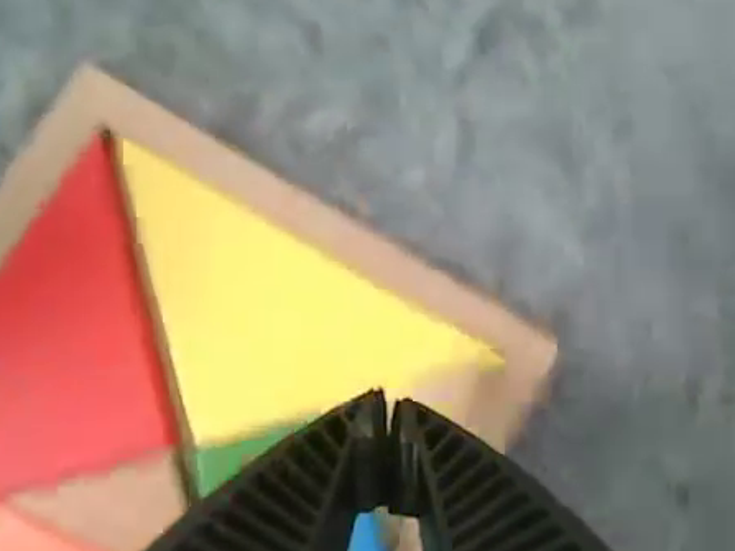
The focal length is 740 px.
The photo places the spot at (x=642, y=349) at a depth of 17.6cm.
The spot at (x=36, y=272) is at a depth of 16.3cm.
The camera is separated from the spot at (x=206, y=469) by 15.9cm.
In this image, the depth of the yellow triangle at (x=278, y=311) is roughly 16.5cm.
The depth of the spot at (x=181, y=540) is 9.1cm.
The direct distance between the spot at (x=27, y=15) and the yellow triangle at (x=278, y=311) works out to 8.7cm.
